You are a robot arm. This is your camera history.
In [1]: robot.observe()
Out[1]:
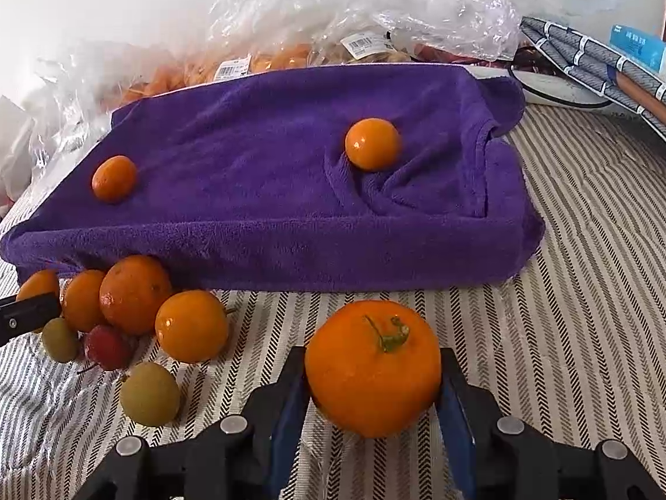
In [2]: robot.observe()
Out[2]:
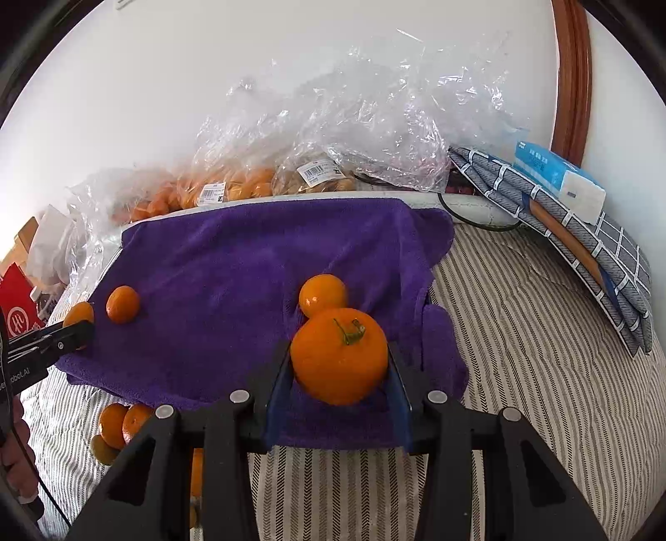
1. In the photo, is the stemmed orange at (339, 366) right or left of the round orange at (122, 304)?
right
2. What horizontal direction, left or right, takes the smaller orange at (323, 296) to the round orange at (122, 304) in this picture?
left
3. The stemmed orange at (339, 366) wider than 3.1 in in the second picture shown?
no
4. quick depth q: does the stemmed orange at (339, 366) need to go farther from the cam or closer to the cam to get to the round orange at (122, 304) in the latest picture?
farther
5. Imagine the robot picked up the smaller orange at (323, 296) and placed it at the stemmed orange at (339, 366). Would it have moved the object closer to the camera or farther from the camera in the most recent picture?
closer
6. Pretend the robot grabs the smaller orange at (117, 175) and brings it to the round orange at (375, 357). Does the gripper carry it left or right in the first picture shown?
right
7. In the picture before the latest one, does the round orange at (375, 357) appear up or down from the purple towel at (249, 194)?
down
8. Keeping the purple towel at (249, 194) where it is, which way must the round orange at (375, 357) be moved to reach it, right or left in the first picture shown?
left
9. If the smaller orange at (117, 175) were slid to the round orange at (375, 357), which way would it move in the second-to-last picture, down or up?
down
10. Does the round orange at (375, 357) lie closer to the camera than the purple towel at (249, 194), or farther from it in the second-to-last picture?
closer
